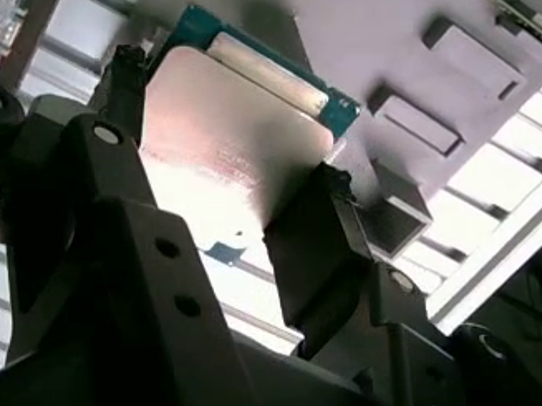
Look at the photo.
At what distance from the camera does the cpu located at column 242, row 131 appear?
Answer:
0.148 metres
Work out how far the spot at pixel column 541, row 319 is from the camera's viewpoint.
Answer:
1.288 metres
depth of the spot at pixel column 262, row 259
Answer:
0.458 metres
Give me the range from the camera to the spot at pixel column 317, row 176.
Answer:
0.154 metres
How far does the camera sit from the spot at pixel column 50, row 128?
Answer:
0.110 metres
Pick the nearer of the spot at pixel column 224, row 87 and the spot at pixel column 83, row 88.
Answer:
The spot at pixel column 224, row 87
